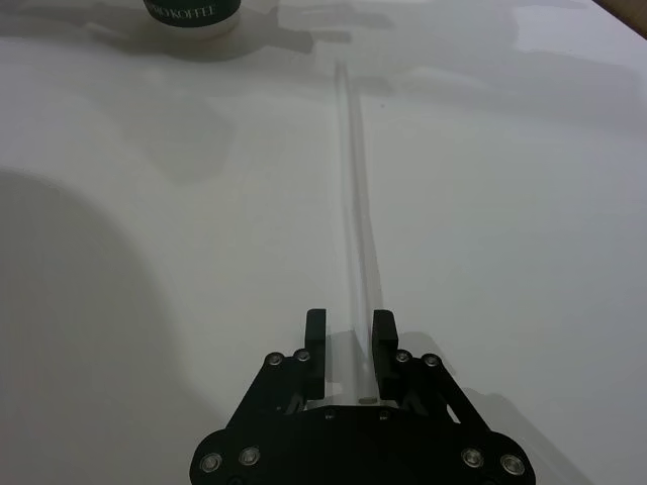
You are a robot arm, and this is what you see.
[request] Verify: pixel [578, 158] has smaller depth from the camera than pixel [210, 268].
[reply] No
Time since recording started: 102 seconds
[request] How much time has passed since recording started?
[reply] 102 seconds
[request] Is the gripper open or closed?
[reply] It is open.
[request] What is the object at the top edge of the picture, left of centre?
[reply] It is a cup with a dark band and pale lettering.
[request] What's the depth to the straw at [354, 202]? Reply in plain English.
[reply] About 21.7 cm.
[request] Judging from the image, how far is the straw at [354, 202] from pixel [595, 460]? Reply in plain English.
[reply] Close to 15.5 cm.
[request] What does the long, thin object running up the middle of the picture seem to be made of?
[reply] It seems to be made of a clear material, such as plastic or glass.
